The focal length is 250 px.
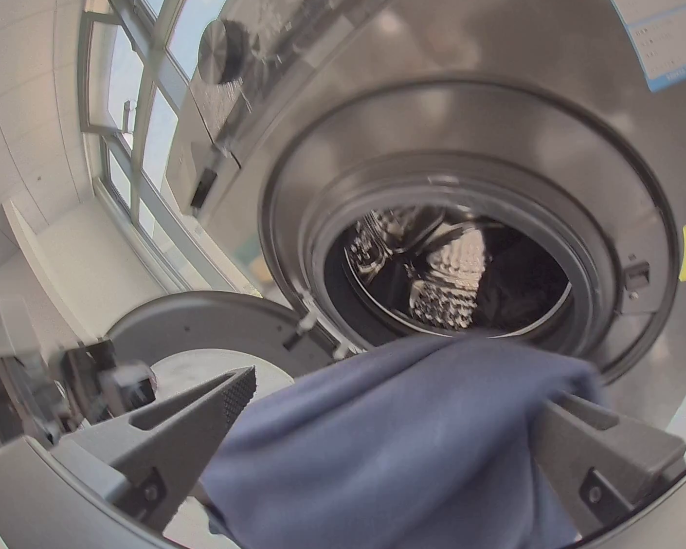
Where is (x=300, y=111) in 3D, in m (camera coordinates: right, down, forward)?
(-0.034, -0.121, 0.166)

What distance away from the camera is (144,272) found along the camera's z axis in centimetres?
297.7

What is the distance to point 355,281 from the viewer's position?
1.318ft

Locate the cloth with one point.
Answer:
[405,453]

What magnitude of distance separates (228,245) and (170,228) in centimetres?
249.6

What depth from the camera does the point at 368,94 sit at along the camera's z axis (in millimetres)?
137

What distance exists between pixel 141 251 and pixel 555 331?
408.2 centimetres

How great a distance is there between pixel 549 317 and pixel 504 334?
0.08m

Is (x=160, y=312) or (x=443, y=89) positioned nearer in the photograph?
(x=443, y=89)

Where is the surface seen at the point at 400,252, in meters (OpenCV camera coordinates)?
(0.140, -0.053, 0.607)

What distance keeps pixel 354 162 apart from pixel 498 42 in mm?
131

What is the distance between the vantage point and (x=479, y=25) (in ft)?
0.26

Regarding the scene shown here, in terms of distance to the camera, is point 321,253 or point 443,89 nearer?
point 443,89

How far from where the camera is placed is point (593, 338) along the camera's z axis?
0.17 metres

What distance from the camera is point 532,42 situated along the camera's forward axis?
72 millimetres

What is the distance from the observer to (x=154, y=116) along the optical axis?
1.46m

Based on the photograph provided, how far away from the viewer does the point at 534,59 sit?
7.8cm

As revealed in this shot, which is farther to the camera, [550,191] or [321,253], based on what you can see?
[321,253]
